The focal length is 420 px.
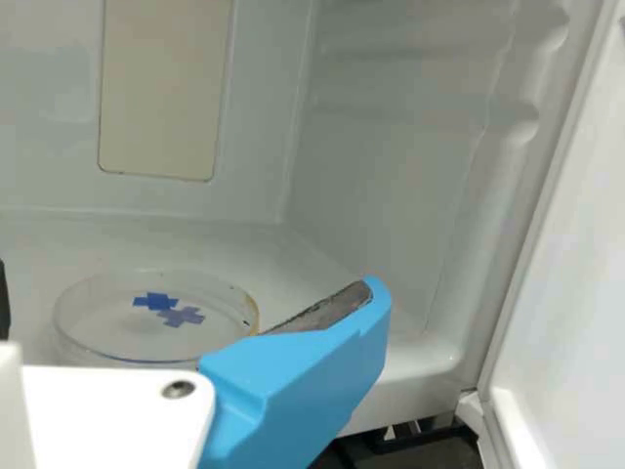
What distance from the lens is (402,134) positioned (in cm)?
30.1

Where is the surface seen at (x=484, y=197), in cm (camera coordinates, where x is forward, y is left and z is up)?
(23.5, -9.2, 2.0)

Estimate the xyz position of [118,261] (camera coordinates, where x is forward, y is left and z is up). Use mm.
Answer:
(314, 145, -20)

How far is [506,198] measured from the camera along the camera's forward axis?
0.736 feet

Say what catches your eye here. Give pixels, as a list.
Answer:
- clear round plastic petri dish (103, 327)

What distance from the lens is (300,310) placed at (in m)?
0.283

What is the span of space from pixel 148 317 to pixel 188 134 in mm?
219

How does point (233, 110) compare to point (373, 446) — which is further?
point (233, 110)

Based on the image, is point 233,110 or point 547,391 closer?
point 547,391

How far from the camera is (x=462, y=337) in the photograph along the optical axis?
24.9 cm

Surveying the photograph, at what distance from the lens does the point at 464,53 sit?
0.254m

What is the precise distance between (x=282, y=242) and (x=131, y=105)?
7.19 inches

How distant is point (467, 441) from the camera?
10.50 inches

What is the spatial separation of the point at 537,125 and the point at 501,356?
0.379 feet

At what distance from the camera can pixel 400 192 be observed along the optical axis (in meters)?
0.301

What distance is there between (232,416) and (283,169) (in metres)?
0.398

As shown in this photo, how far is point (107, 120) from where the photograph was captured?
0.377 m

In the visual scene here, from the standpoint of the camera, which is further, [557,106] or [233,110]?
[233,110]
